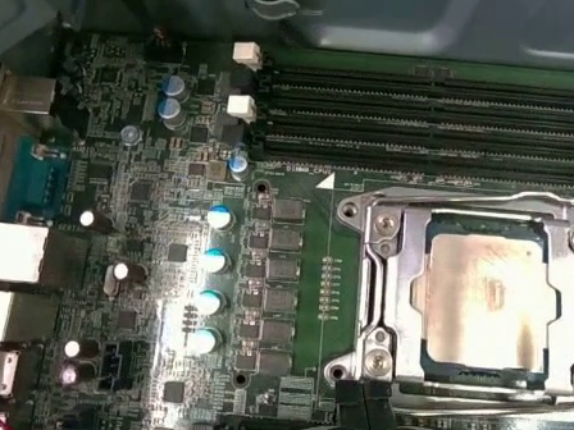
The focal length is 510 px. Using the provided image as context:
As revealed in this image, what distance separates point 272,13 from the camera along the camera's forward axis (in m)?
0.177

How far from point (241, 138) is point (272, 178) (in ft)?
0.074

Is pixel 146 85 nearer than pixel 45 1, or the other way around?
pixel 45 1

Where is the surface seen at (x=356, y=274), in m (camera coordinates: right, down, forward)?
(0.024, 0.021, 0.175)

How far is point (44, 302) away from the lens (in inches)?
6.64

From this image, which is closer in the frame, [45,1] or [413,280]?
[45,1]

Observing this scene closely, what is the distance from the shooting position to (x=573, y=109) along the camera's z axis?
181 millimetres

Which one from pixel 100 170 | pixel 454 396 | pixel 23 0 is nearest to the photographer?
pixel 23 0

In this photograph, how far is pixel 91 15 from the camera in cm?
19.0

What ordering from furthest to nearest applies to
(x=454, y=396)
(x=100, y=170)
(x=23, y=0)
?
1. (x=100, y=170)
2. (x=454, y=396)
3. (x=23, y=0)

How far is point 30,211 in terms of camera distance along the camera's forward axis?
180 mm

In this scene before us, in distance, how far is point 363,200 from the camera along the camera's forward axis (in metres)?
0.179

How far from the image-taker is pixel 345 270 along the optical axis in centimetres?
17.5

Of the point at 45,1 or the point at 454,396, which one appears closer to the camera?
the point at 45,1

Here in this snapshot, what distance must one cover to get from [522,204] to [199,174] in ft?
0.380

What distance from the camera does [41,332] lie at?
0.555 feet

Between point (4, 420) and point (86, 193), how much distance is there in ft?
0.248

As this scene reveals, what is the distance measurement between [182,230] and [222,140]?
36 millimetres

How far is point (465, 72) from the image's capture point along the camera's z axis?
187 millimetres

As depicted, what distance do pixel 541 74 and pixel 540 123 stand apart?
21mm

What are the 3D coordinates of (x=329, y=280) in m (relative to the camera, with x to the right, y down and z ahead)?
(0.015, 0.023, 0.175)

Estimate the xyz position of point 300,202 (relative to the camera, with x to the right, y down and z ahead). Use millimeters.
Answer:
(5, -4, 175)

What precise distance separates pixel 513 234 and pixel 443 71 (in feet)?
0.219
